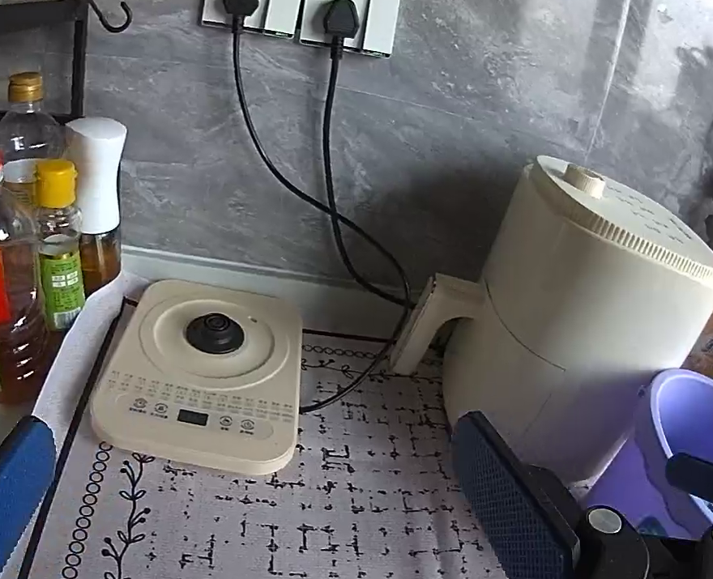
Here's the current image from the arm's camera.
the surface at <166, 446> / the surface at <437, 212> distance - 14.3 inches
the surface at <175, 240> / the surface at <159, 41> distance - 8.5 inches
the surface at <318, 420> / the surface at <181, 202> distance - 10.4 inches
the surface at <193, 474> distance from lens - 14.3 inches
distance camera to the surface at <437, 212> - 21.2 inches
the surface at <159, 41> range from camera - 15.7 inches
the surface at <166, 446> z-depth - 13.6 inches
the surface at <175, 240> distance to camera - 20.3 inches
